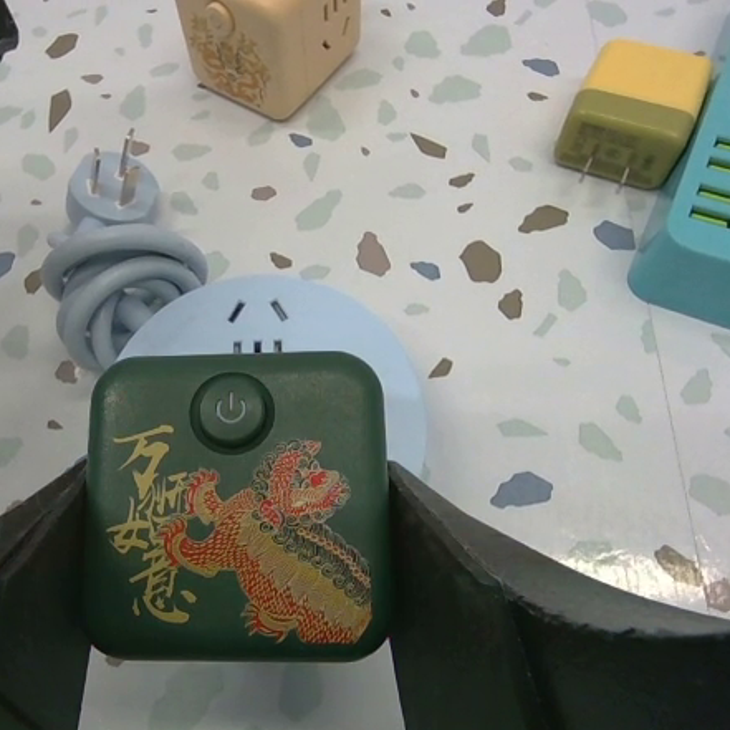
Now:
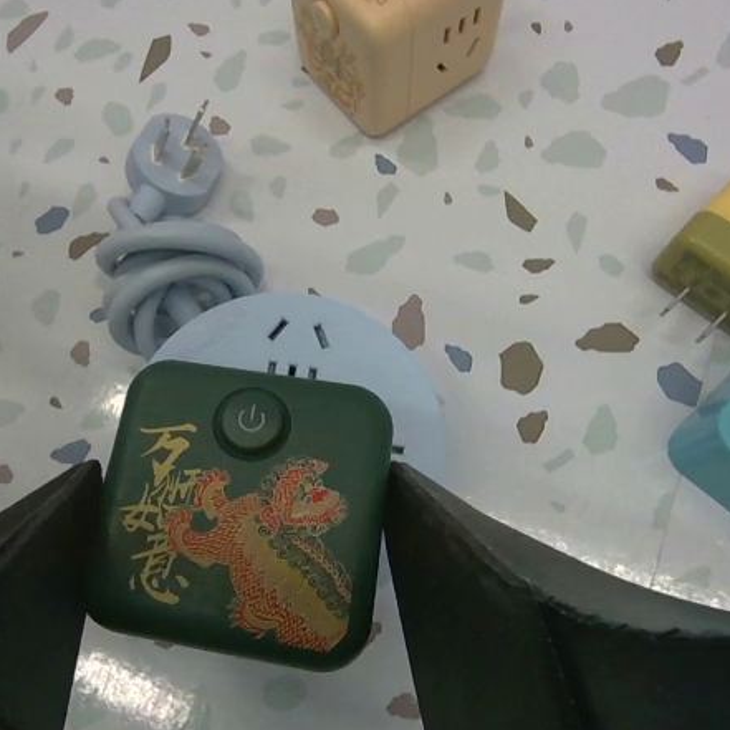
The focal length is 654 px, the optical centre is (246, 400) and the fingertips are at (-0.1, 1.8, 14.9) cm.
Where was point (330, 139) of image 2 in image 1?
[244, 133]
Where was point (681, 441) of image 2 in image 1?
[637, 275]
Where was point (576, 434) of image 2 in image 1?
[551, 299]
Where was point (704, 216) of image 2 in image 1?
[583, 93]
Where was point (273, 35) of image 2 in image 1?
[163, 68]
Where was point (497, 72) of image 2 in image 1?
[367, 50]
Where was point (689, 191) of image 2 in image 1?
[556, 96]
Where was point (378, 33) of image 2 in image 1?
[274, 11]
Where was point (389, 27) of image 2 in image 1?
[281, 4]
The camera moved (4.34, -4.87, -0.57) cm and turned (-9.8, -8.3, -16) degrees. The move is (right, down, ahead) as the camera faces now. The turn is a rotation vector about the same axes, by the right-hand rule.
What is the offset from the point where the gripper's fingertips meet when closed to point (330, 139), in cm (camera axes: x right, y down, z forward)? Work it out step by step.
In image 1: (244, 133)
Lens distortion: small
Corrected for the turn = (244, 133) rotated by (9.8, 8.3, 16) degrees = (442, 11)
Parallax in y = 11 - 139 = -128 px
Pixels from centre = 11 - 400 = -389 px
Depth = (focal length * move down - pixels from centre * move ahead) / parallax = (654 * (-4.87) - (-389) * (-0.57)) / (-128) = (-3184.98 - 221.73) / (-128) = -3406.71 / (-128) = 26.6 cm
Right of the camera = (x - centre x) * depth / focal length = (330 - 246) * 26.6 / 654 = 3.4 cm
Down from the camera = (y - centre y) * depth / focal length = (139 - 400) * 26.6 / 654 = -10.6 cm
From the fingertips = (right, down, depth) - fingertips = (3.4, -10.6, 26.6) - (-0.1, 1.8, 14.9) = (3.5, -12.4, 11.7) cm
If I closed now, would that point be between the fingertips? no
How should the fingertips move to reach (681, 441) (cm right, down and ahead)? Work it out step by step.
In image 1: (637, 275)
Lens distortion: small
Corrected for the turn = (637, 275) rotated by (9.8, 8.3, 16) degrees = (836, 281)
Parallax in y = 281 - 441 = -160 px
Pixels from centre = 281 - 400 = -119 px
Depth = (focal length * move down - pixels from centre * move ahead) / parallax = (654 * (-4.87) - (-119) * (-0.57)) / (-160) = (-3184.98 - 67.83) / (-160) = -3252.81 / (-160) = 20.3 cm
Right of the camera ≈ 13.7 cm
Down from the camera ≈ 1.3 cm
From the fingertips = (right, down, depth) - fingertips = (13.7, 1.3, 20.3) - (-0.1, 1.8, 14.9) = (13.8, -0.5, 5.4) cm
If I closed now, would that point be between the fingertips? no
